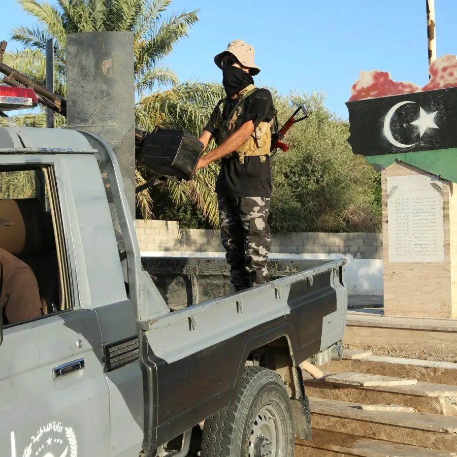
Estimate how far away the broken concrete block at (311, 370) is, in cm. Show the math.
Opposite edges: (302, 362), (322, 378)
Actual size ≈ 21.9 cm
Size in pixels = √((322 − 302)² + (378 − 362)²) = 26 px
Focal length ≈ 750 px
Distance from the camera = focal length × actual size / size in pixels = 750 × 21.9 / 26 = 631.7 cm
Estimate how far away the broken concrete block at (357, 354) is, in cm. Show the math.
Opposite edges: (343, 352), (372, 354)
Actual size ≈ 28.9 cm
Size in pixels = √((372 − 343)² + (354 − 352)²) = 29 px
Distance from the camera = focal length × actual size / size in pixels = 750 × 28.9 / 29 = 747.4 cm
